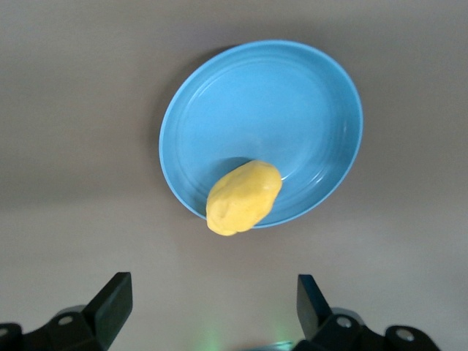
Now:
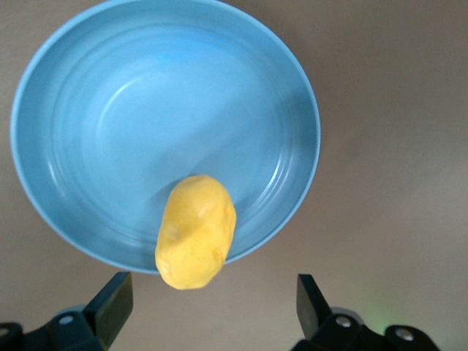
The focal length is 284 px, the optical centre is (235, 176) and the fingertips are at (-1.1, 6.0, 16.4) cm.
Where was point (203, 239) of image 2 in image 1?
[260, 204]
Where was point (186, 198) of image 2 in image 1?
[264, 174]
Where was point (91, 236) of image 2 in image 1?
[169, 164]
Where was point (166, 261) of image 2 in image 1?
[226, 207]
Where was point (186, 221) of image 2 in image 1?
[257, 187]
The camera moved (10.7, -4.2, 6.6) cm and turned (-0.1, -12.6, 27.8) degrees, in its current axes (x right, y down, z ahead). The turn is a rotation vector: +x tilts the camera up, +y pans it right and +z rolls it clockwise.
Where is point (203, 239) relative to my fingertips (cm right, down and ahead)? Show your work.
Match in image 1: (260, 204)
Lens distortion: small
Without the rotation = (260, 204) rotated by (0.1, 12.6, -27.8) degrees = (334, 174)
Shift in x = 334 − 203 = 131 px
Pixels from centre = 334 − 235 = 99 px
Depth = (focal length × move right − pixels from centre × move ahead) / shift = (284 × 10.7 − 99 × 6.6) / 131 = (3038.8 − 653.4) / 131 = 2385.4 / 131 = 18.2 cm
Right of the camera = (x − centre x) × depth / focal length = (203 − 235) × 18.2 / 284 = -2.1 cm
Down from the camera = (y − centre y) × depth / focal length = (239 − 176) × 18.2 / 284 = 4.0 cm
From the fingertips = (right, down, depth) − fingertips = (-2.1, 4.0, 18.2) − (-1.1, 6.0, 16.4) = (-1.0, -2.0, 1.8) cm
Between the fingers? no
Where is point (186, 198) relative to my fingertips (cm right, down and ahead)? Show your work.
Match in image 1: (264, 174)
Lens distortion: small
Without the rotation = (264, 174) rotated by (0.1, 12.6, -27.8) degrees = (322, 144)
Shift in x = 322 − 186 = 136 px
Pixels from centre = 322 − 235 = 87 px
Depth = (focal length × move right − pixels from centre × move ahead) / shift = (284 × 10.7 − 87 × 6.6) / 136 = (3038.8 − 574.2) / 136 = 2464.6 / 136 = 18.1 cm
Right of the camera = (x − centre x) × depth / focal length = (186 − 235) × 18.1 / 284 = -3.1 cm
Down from the camera = (y − centre y) × depth / focal length = (198 − 176) × 18.1 / 284 = 1.4 cm
From the fingertips = (right, down, depth) − fingertips = (-3.1, 1.4, 18.1) − (-1.1, 6.0, 16.4) = (-2.0, -4.6, 1.7) cm
Between the fingers? no
